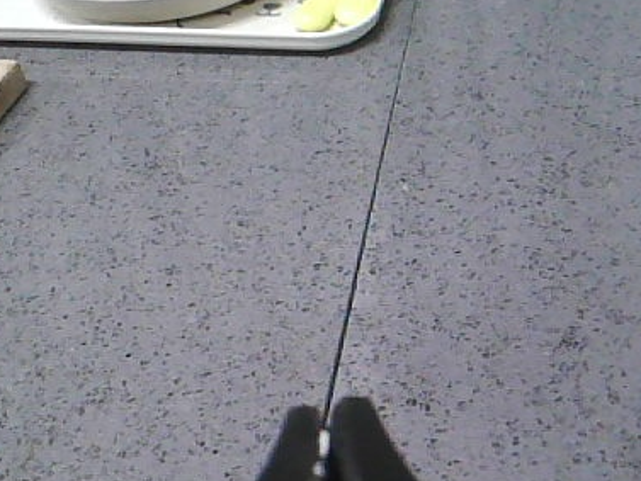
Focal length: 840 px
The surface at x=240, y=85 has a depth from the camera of 46 centimetres.
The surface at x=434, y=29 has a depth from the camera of 48 centimetres.
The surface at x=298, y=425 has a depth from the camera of 10 centimetres.
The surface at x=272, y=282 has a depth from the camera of 35 centimetres.
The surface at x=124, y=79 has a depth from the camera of 48 centimetres.
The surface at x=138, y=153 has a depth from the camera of 42 centimetres.
